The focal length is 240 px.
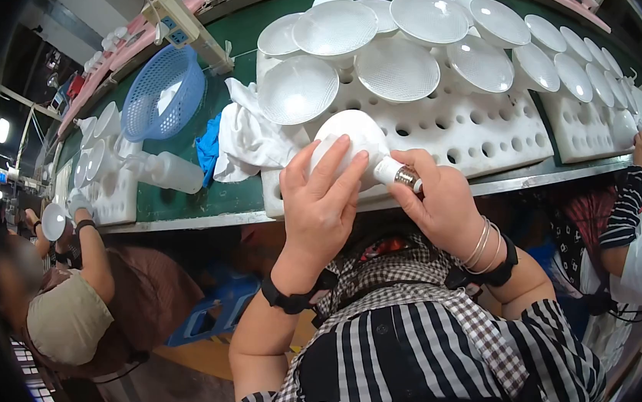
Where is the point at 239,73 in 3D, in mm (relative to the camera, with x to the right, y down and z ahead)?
(-193, -293, 467)

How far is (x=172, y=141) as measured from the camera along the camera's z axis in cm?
47.9

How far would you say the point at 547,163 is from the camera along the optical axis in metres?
0.297

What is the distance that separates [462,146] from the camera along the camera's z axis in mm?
322

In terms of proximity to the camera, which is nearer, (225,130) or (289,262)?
(289,262)

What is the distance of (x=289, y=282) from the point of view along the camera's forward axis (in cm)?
27.4

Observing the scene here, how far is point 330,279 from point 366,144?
0.199m

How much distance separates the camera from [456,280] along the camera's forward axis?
0.263 metres

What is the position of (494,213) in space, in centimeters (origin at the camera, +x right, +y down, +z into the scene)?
(80.7, 6.6, 87.7)

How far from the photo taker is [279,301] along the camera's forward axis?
272 mm

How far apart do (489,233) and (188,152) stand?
0.563 meters

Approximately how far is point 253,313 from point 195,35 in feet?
1.621

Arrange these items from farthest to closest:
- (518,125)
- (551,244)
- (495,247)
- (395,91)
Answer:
(551,244) > (518,125) > (395,91) > (495,247)

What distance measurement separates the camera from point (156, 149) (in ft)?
1.610

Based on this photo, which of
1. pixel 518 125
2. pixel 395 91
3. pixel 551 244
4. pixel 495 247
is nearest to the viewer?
pixel 495 247

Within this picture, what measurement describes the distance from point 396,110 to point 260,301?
0.355 meters

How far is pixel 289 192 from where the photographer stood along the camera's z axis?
25.2 centimetres

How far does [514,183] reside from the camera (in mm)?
322

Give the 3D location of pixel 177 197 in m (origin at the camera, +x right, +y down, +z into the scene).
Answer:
(-0.320, -0.007, 0.456)

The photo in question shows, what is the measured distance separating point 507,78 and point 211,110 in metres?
0.578

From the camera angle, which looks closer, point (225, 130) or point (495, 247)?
point (495, 247)

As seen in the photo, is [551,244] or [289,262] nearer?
[289,262]

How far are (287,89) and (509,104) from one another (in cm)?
40.0
